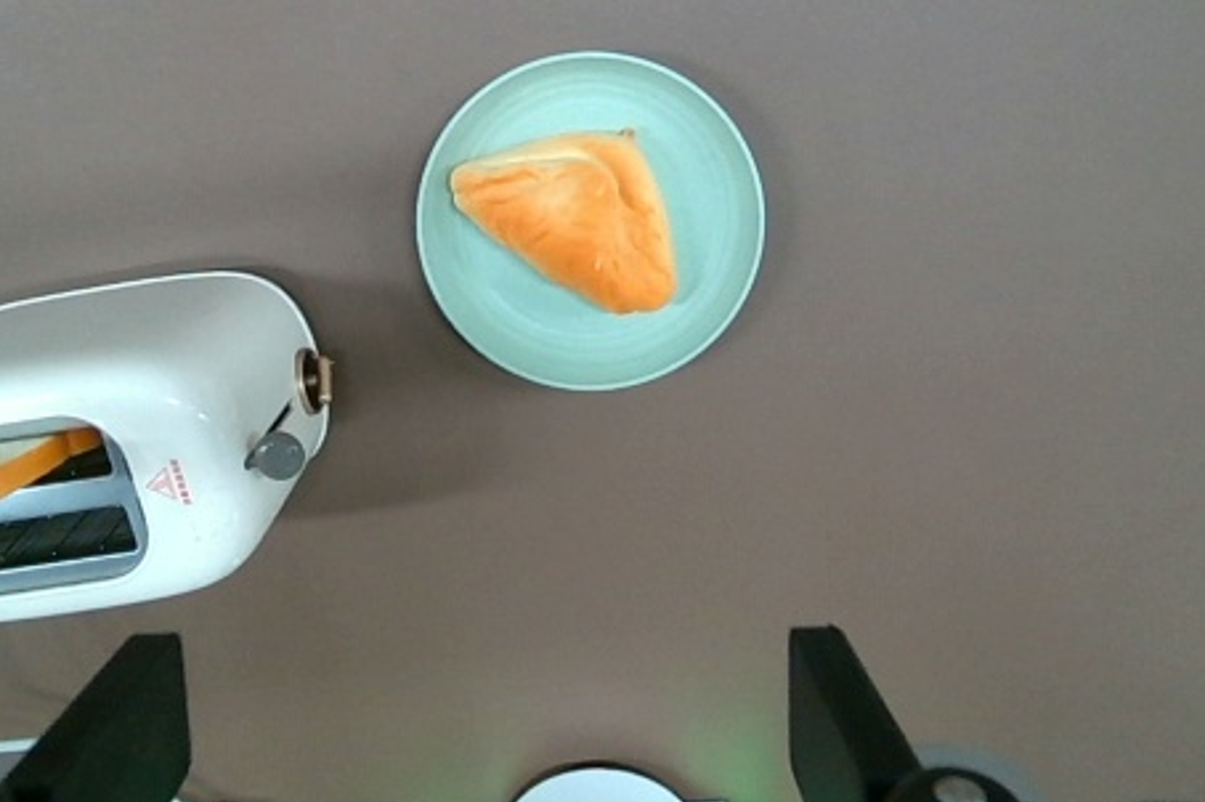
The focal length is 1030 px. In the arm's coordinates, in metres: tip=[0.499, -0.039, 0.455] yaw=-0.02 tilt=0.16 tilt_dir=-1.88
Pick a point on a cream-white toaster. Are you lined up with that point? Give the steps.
Cream-white toaster: at (205, 375)
Going straight down, the gripper lands at: (580, 153)
Error right in the picture: about -0.180 m
Error up in the picture: about -0.088 m
Picture right, in the arm's axes = (cos(yaw), sin(yaw)) = (cos(-0.02), sin(-0.02)) = (1.000, -0.020)
Picture up, in the arm's axes = (-sin(yaw), cos(yaw)) = (0.020, 1.000)
Move = error right * picture right + error up * picture up = -0.180 * (1.000, -0.020) + (-0.088) * (0.020, 1.000) = (-0.182, -0.084) m
Goal = tip + move = (0.499, -0.039) + (-0.182, -0.084) = (0.317, -0.123) m
Distance to move = sqrt((-0.182)^2 + (-0.084)^2) = 0.200 m
Lined up (within 0.02 m)? 0.200 >= 0.02, so no
